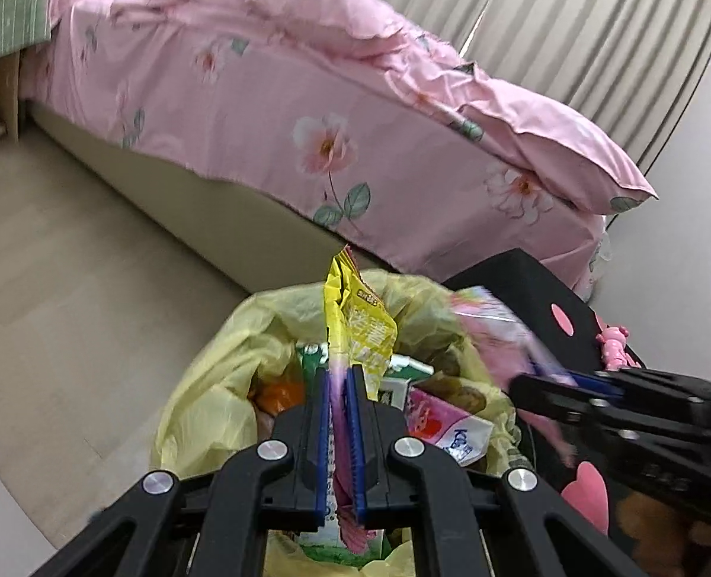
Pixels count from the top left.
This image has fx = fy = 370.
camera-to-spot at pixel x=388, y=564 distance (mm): 151
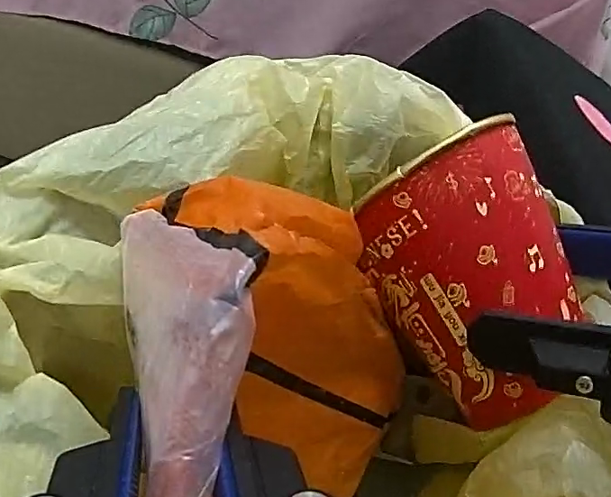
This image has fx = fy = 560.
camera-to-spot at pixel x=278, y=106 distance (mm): 193
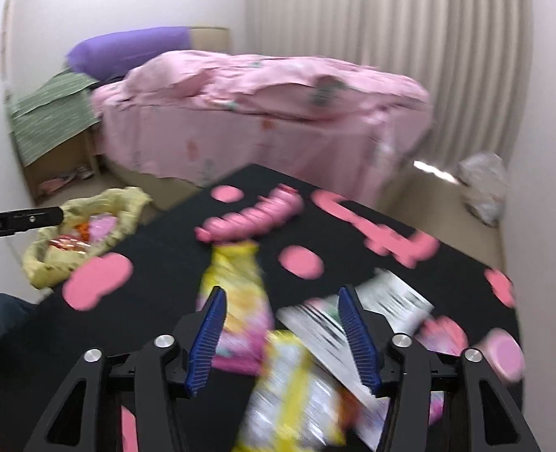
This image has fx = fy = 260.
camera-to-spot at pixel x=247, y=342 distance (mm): 192
